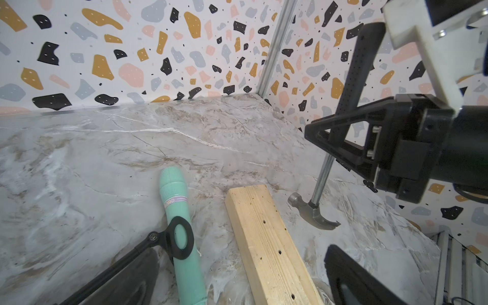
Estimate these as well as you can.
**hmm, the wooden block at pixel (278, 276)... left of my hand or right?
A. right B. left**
A

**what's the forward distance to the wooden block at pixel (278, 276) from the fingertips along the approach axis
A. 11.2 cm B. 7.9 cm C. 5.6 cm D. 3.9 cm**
B

